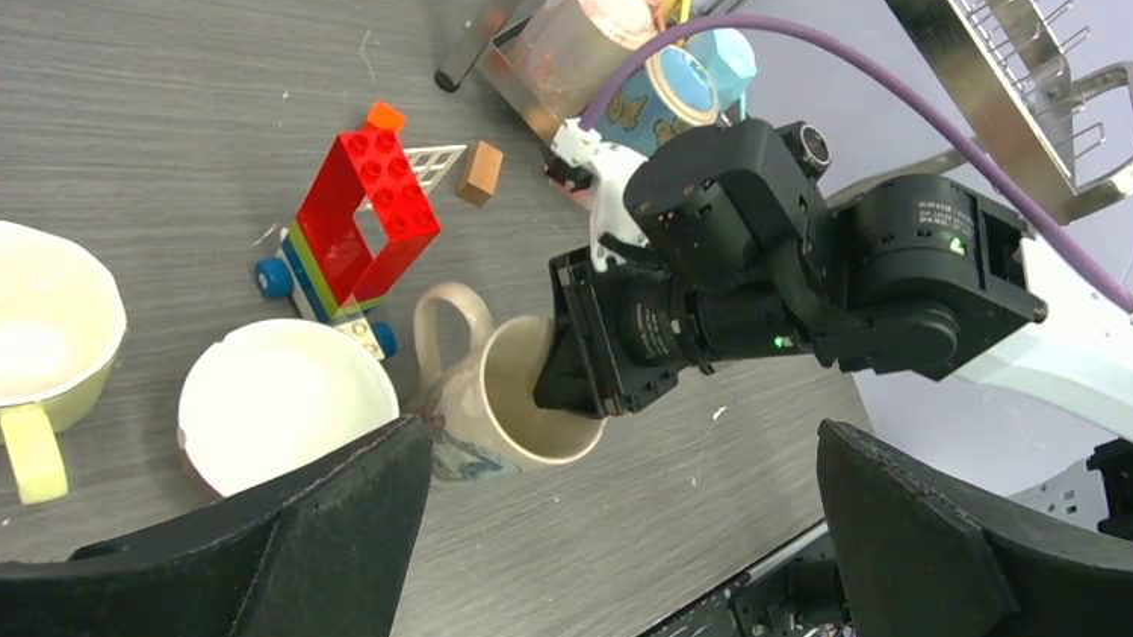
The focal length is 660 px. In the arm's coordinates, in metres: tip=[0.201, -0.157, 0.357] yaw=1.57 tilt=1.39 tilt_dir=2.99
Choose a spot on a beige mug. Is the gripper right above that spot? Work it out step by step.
Beige mug: at (56, 298)
Going straight down, the gripper lands at: (274, 581)
Offset right in the picture ≈ -0.134 m
Offset up in the picture ≈ 0.099 m
Picture right, in the arm's axes = (cos(yaw), sin(yaw)) = (cos(1.57), sin(1.57)) = (0.001, 1.000)
Picture up, in the arm's axes = (-sin(yaw), cos(yaw)) = (-1.000, 0.001)
Move = offset right × picture right + offset up × picture up = -0.134 × (0.001, 1.000) + 0.099 × (-1.000, 0.001) = (-0.099, -0.134) m
Target = tip + move = (0.201, -0.157) + (-0.099, -0.134) = (0.102, -0.291) m
Length of the move = √((-0.099)² + (-0.134)²) = 0.167 m
Lined up (within 0.02 m)? 0.167 ≥ 0.02, so no
